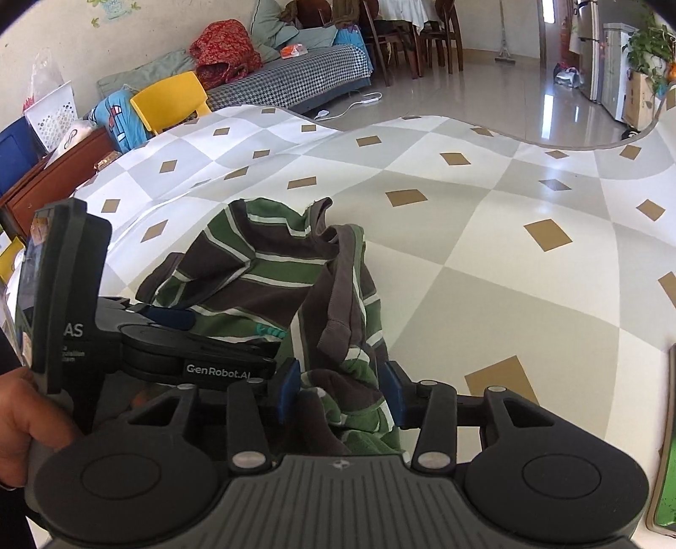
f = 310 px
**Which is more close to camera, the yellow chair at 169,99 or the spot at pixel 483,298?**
The spot at pixel 483,298

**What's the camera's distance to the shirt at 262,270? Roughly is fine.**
Approximately 29 cm

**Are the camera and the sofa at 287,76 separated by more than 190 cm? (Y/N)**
N

